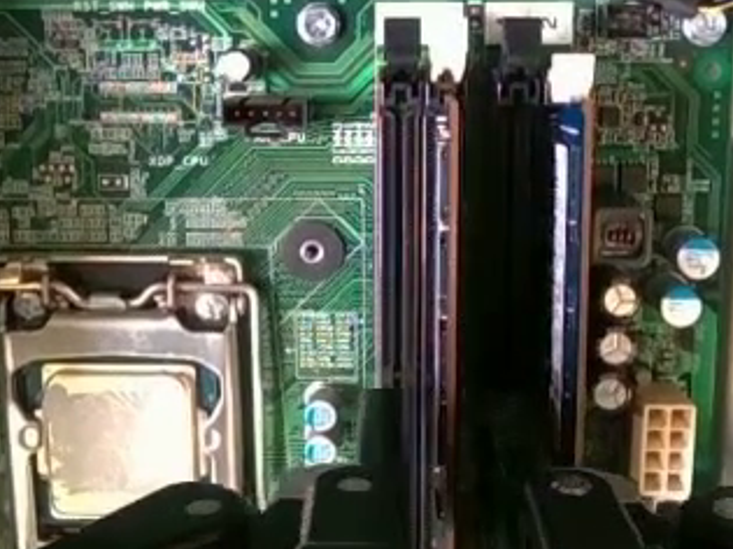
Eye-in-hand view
Q1. Camera-to-orange-edged stick @ <445, 282> range? Tell me briefly.
A1. Estimated at 155 millimeters.

Q2. Find the distance between the motherboard @ <140, 143> and the camera. Tell me briefly.
A2. Close to 175 millimeters.

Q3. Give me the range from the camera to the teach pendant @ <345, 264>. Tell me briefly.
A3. No teach pendant in view, so I can't say.

